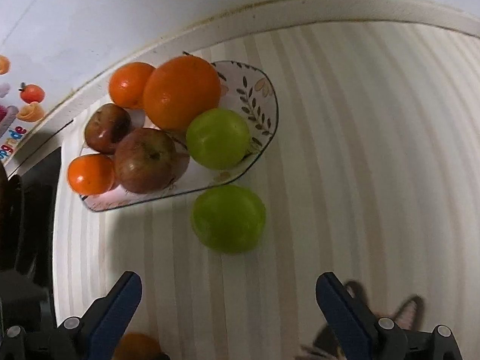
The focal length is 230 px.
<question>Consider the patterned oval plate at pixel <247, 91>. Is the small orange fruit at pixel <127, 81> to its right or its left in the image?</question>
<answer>Left.</answer>
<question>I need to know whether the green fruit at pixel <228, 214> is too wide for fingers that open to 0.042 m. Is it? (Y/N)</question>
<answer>Y.</answer>
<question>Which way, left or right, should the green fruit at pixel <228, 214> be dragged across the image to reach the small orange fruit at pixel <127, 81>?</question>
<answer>Left.</answer>
